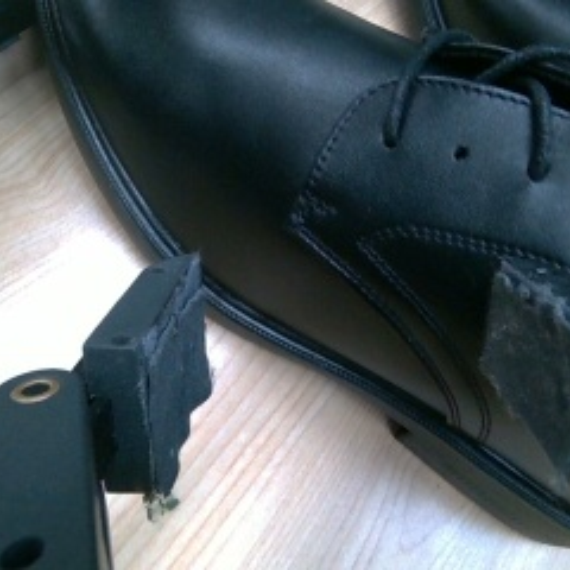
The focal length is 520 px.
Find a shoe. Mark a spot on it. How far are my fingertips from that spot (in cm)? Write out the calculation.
Where the fingertips would meet: at (340, 294), depth ≈ 11.2 cm
Shoe: at (428, 198), depth ≈ 12.2 cm
Ahead = object depth − fingertip depth = 12.2 − 11.2 = 1.0 cm
Right of the fingertips ≈ 2.2 cm
Down from the fingertips ≈ -2.3 cm
Distance = √(ahead² + right² + down²) = √(1.0² + 2.2² + (-2.3)²) = 3.3 cm
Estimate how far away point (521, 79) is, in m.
0.119
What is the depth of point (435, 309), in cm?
12.6
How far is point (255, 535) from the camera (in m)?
0.161
